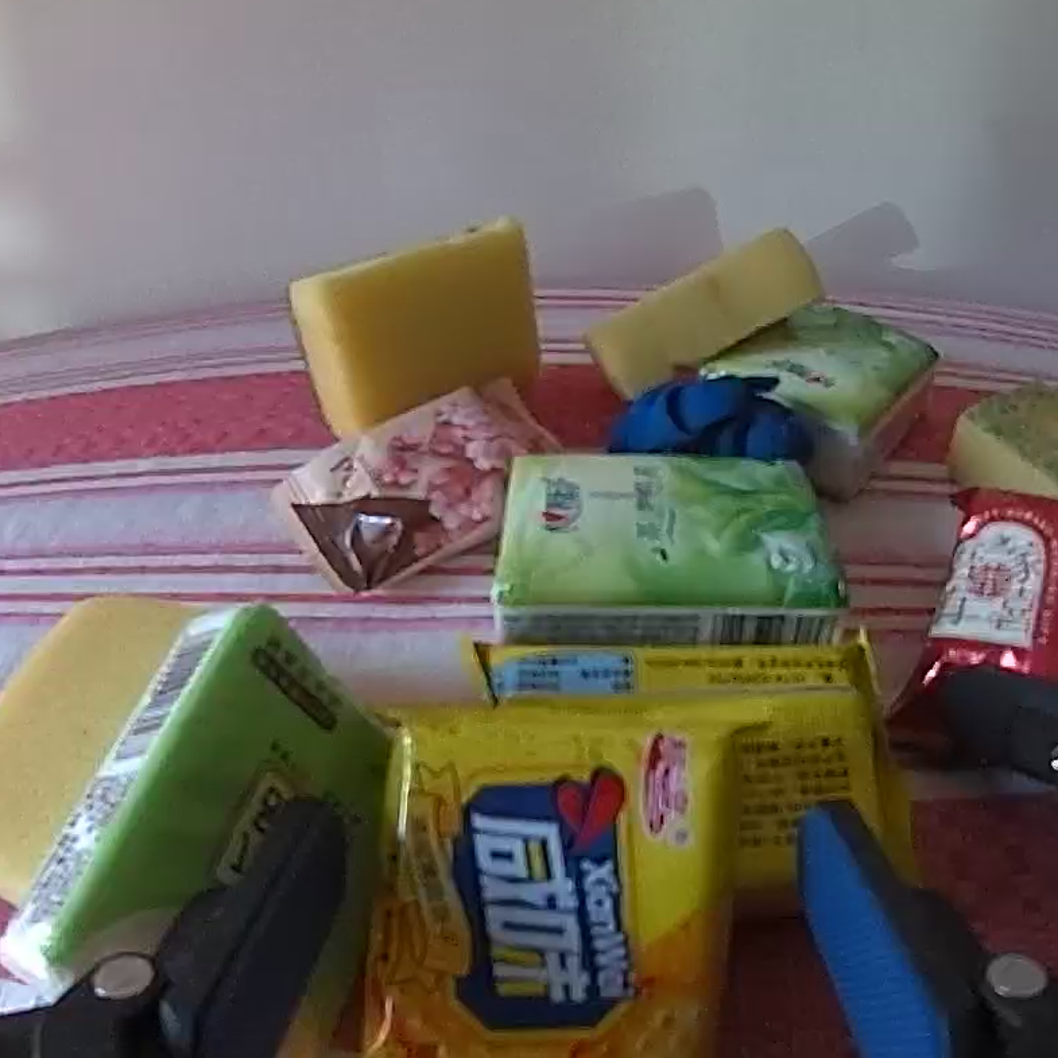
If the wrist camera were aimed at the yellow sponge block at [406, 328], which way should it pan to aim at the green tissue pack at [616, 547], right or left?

right

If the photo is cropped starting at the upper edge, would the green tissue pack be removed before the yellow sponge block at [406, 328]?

no

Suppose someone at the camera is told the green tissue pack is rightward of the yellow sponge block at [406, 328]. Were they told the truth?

yes

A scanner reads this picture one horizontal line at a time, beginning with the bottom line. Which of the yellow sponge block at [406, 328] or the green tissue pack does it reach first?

the green tissue pack

